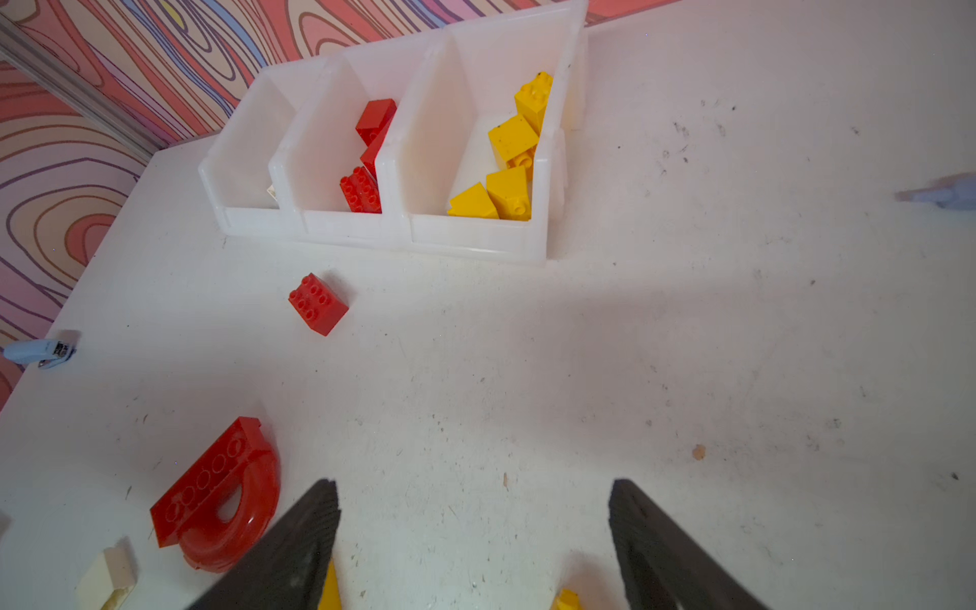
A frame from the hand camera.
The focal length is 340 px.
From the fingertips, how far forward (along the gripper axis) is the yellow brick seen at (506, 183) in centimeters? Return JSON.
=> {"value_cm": 21.4}
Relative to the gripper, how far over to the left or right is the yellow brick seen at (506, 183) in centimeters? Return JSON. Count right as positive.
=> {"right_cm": 2.5}
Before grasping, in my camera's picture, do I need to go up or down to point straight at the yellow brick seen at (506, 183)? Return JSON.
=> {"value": "up"}
